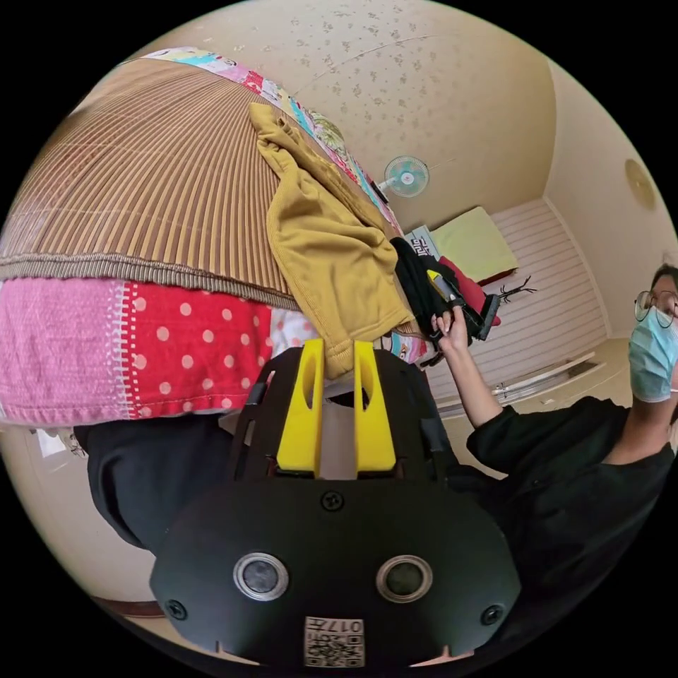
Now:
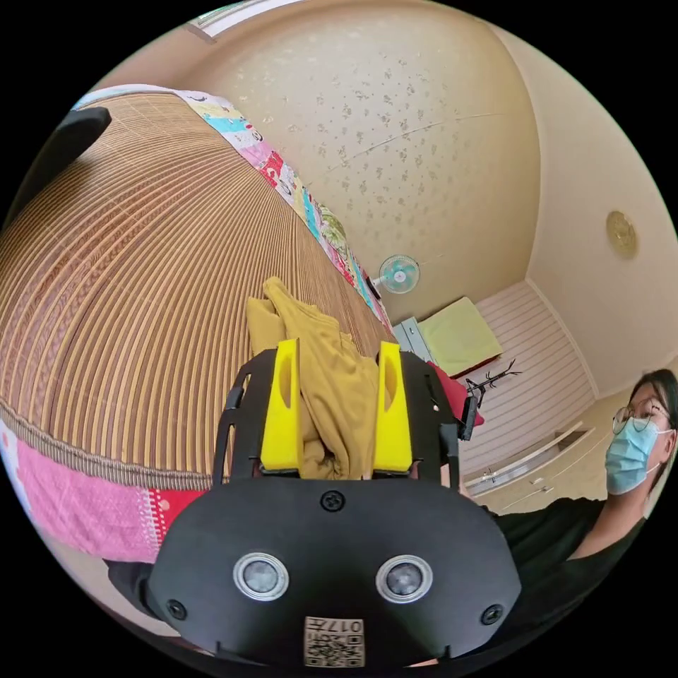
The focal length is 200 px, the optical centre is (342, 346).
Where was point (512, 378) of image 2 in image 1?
[527, 296]
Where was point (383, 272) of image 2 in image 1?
[389, 174]
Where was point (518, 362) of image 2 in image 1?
[534, 280]
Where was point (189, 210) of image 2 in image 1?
[180, 105]
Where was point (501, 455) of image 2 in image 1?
[513, 371]
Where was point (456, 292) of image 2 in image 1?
[470, 201]
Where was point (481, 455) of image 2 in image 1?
[493, 370]
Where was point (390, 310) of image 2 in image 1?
[400, 215]
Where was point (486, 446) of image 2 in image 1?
[498, 362]
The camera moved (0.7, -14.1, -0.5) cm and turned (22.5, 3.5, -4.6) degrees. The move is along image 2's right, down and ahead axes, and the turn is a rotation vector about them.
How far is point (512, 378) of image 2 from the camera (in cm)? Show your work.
In image 1: (527, 296)
Lens distortion: too large to triangulate
Depth ≈ 252.6 cm
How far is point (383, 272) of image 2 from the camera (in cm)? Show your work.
In image 1: (389, 174)
Lens distortion: too large to triangulate
Depth ≈ 205.9 cm
